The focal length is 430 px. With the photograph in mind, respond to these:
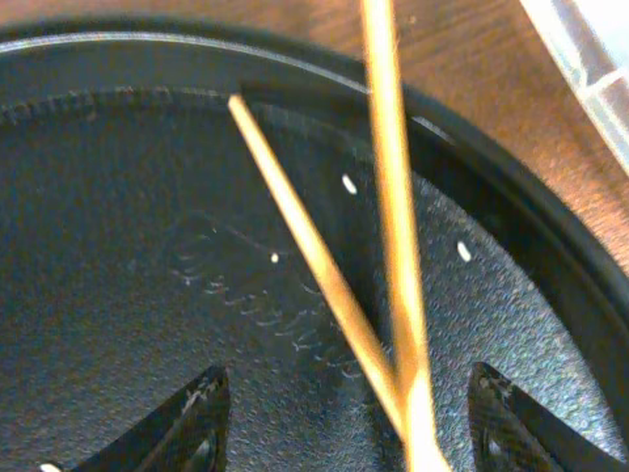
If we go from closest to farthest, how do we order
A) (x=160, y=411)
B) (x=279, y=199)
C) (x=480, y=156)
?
(x=160, y=411), (x=480, y=156), (x=279, y=199)

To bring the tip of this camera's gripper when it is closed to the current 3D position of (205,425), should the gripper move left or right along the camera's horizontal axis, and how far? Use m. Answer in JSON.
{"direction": "left", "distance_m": 0.028}

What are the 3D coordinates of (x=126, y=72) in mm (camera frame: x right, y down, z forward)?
(-64, -56, 151)

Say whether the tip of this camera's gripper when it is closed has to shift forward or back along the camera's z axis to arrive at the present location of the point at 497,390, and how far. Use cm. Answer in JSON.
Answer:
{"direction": "back", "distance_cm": 2.0}

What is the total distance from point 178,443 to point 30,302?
10.6 centimetres

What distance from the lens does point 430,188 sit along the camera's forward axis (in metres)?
0.14

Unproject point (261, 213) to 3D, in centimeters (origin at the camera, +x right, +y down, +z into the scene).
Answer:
(-1.7, -0.8, 14.4)

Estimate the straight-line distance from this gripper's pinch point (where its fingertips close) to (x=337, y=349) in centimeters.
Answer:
3.8

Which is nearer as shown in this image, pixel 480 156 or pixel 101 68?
pixel 480 156

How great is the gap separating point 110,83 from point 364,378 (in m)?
0.13

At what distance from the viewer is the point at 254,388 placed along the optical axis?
134mm

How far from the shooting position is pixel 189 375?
13.8cm

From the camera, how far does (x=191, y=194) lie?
148 millimetres

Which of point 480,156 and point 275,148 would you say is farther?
point 275,148

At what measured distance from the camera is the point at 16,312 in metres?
0.15

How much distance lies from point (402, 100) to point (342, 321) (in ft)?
0.23

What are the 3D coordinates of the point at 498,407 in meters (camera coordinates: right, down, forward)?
(0.033, 0.030, 0.073)

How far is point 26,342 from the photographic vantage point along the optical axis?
5.74 inches

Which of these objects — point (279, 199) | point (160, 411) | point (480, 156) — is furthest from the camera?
point (279, 199)

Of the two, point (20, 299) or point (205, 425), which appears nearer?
point (205, 425)

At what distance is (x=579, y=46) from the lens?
0.14m

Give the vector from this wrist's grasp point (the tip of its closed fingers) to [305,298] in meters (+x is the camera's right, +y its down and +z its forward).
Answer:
(-0.010, -0.014, 0.043)

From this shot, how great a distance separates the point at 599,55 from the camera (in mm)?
140

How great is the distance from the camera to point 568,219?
114 mm

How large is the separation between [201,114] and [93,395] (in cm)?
9.8

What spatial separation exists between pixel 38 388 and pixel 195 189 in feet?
0.26

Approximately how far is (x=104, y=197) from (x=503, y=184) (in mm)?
131
